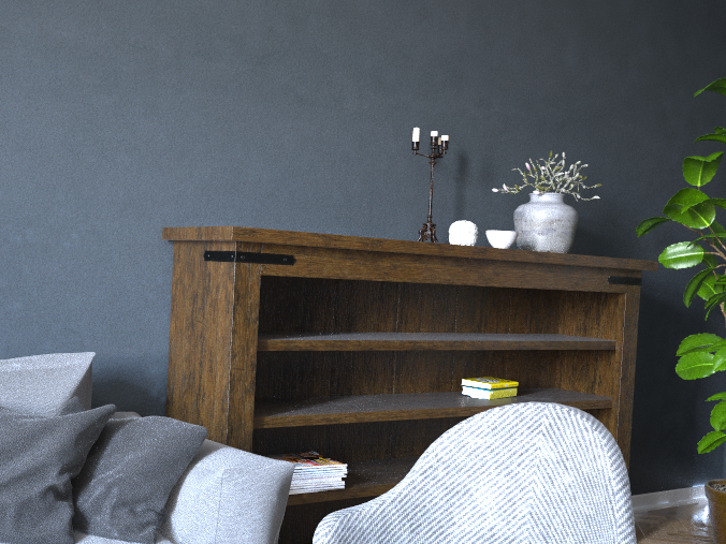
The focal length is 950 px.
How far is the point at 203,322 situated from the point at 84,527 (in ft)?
2.73

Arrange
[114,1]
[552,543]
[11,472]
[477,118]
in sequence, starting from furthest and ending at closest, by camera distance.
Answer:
1. [477,118]
2. [114,1]
3. [11,472]
4. [552,543]

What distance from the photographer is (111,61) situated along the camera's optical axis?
114 inches

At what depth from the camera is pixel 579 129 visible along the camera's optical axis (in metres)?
4.20

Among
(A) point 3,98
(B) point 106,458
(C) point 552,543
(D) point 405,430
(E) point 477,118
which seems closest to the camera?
(C) point 552,543

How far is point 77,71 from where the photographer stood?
2846 mm

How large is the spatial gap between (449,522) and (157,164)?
159 centimetres

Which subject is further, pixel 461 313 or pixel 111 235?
pixel 461 313

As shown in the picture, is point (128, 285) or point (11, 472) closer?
point (11, 472)

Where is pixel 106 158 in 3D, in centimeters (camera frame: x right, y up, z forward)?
(-79, 35, 291)

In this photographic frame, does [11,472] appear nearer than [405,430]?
Yes

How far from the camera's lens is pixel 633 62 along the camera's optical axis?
14.5ft

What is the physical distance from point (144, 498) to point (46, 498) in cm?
22

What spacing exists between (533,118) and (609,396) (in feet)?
3.90

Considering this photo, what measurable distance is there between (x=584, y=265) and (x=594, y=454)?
71.6 inches

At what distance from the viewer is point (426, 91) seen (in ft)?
12.0

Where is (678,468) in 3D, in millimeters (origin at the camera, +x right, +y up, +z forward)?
(1555, -972, 4727)

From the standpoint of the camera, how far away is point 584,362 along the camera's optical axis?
3.98 metres

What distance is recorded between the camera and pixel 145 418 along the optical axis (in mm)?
2339

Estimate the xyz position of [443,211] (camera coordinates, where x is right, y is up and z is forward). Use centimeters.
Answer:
(31, 23, 374)

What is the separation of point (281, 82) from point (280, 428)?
1.19 meters

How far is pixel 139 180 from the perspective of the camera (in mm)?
2973

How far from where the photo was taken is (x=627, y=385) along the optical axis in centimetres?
379
